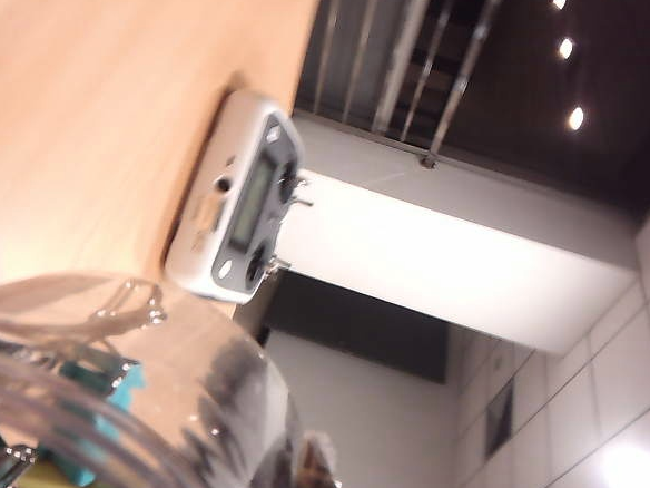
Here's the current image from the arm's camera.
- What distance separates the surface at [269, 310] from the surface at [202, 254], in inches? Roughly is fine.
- Looks like 212 inches.
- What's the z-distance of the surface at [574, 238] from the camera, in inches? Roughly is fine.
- Approximately 123 inches.
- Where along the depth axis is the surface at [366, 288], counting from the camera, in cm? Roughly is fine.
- It's 370 centimeters away.
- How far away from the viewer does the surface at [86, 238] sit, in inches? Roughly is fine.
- Somewhere near 11 inches.
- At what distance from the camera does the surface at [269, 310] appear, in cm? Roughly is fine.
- I'd estimate 570 centimeters.
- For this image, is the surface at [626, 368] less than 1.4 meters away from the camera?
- No
